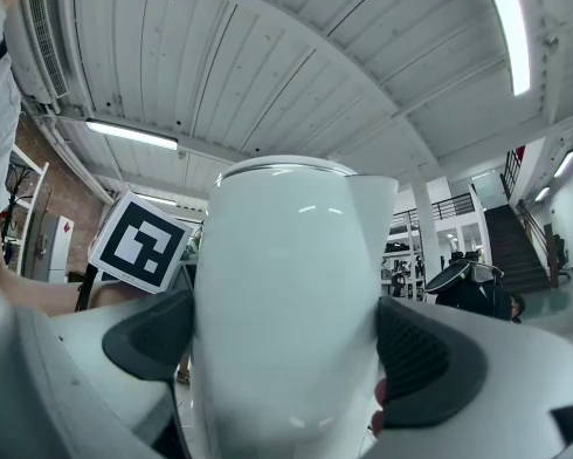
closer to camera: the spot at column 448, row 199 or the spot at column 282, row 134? the spot at column 282, row 134
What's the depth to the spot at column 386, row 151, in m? 2.1 metres
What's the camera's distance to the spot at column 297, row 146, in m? 2.2 metres
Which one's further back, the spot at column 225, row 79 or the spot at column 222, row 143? the spot at column 222, row 143
